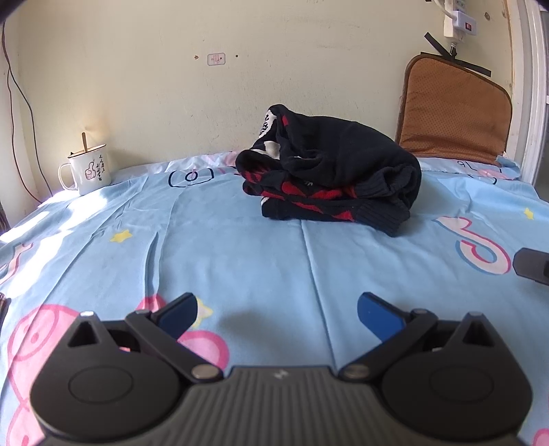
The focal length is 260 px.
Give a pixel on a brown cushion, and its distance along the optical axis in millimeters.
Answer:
(456,113), 412 millimeters

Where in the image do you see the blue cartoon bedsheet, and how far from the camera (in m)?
[240, 254], 0.220 m

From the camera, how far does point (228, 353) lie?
0.138 m

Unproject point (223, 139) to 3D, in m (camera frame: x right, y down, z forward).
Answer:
(-0.113, -0.186, 0.465)

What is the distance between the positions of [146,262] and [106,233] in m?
0.106

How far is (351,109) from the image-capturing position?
44.3 centimetres

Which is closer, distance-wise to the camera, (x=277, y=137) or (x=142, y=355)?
(x=142, y=355)

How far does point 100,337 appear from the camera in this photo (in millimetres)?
64

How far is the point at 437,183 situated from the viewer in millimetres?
353

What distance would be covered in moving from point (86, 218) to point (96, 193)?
79 millimetres

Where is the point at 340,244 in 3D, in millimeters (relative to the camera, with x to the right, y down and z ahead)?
(53, 8, 226)

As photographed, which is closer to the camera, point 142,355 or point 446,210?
point 142,355

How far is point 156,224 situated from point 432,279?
28.4cm

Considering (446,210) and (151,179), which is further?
(151,179)

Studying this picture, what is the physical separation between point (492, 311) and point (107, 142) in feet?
2.199

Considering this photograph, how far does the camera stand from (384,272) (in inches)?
7.56

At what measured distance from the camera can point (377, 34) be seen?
0.354m

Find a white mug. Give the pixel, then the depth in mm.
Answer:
(88,170), 374 mm

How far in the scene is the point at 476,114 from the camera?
41.1 centimetres

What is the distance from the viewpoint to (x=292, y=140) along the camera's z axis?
28.2cm
